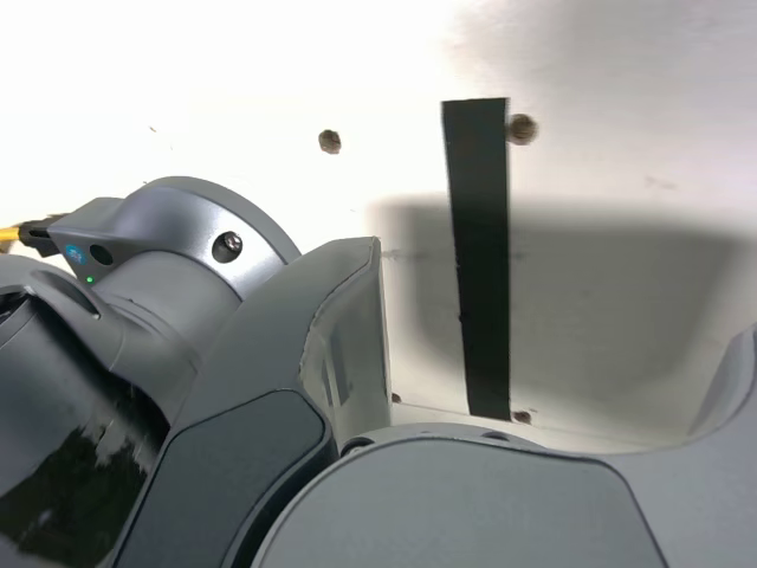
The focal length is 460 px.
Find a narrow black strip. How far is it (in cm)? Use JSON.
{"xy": [474, 123], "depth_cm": 14.2}
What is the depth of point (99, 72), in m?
0.18
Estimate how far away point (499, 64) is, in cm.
13.0
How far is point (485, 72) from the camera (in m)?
0.13
